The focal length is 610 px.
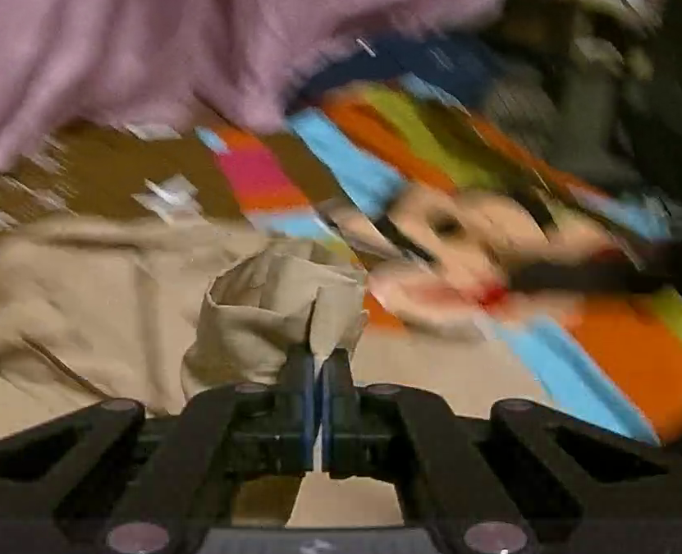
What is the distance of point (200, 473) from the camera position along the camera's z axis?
77 millimetres

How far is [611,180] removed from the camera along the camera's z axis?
1.089m

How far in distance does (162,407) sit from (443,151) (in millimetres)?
636

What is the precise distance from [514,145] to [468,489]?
32.15 inches

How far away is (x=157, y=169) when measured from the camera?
2.588 ft

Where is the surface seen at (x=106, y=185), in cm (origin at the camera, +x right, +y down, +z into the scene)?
(-29.8, -11.2, 72.8)

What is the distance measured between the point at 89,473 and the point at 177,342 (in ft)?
1.229

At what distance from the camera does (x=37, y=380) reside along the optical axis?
0.397 m

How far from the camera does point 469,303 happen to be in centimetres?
60.3

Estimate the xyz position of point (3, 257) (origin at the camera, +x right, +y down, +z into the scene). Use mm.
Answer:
(-268, -11, 433)

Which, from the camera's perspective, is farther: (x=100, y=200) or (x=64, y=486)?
(x=100, y=200)

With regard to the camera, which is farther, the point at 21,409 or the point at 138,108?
the point at 138,108

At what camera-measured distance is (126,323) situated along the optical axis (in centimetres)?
41.8

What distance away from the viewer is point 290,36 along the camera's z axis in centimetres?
117.6

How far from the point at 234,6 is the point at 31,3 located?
45.9 centimetres

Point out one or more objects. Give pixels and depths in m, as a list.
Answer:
- bright cartoon blanket [598,327]: 0.540 m
- beige hoodie [81,294]: 0.420 m

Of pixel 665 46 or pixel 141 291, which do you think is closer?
pixel 141 291

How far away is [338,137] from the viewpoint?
3.110ft
